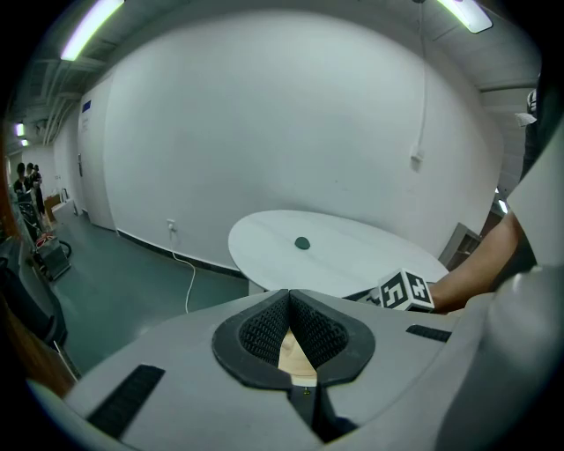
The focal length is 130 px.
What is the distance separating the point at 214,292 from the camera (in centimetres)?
101.5

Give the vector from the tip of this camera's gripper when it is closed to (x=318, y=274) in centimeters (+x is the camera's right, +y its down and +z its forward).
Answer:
(9.0, 8.9, 25.4)

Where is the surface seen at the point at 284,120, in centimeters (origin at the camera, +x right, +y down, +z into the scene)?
(-0.1, -60.4, 65.1)

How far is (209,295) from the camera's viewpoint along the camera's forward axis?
0.970m

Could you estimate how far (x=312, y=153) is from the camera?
0.724m

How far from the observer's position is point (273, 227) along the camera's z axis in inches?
22.24

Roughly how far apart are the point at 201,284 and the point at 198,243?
1.225 ft

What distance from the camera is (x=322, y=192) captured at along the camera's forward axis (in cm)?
81.5

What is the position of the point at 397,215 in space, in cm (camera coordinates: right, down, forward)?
(85.9, -7.2, 83.0)

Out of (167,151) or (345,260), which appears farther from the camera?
(167,151)

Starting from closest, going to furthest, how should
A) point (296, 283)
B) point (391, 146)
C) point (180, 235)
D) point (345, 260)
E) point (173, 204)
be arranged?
point (296, 283), point (345, 260), point (391, 146), point (173, 204), point (180, 235)

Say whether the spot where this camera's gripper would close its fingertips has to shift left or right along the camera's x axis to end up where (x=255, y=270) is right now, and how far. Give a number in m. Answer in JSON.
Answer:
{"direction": "left", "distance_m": 0.084}

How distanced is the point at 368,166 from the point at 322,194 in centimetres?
34.8

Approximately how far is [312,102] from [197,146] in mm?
772

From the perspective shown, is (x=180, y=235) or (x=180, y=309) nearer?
(x=180, y=309)

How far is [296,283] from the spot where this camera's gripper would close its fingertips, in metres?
0.234

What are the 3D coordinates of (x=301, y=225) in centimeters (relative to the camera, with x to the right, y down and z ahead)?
(8.5, 0.1, 64.0)

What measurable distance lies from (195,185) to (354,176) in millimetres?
1093

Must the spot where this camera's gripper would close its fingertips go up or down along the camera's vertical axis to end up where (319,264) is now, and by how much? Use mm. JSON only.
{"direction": "down", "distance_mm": 73}

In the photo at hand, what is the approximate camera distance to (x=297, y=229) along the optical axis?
1.933 ft

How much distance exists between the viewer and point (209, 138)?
27.81 inches

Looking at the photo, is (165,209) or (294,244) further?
(165,209)

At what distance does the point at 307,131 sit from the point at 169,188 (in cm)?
110.1

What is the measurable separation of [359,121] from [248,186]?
2.624 feet

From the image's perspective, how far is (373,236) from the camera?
69.3cm

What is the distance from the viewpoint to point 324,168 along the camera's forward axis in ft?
2.472

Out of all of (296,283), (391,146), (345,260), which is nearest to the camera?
(296,283)
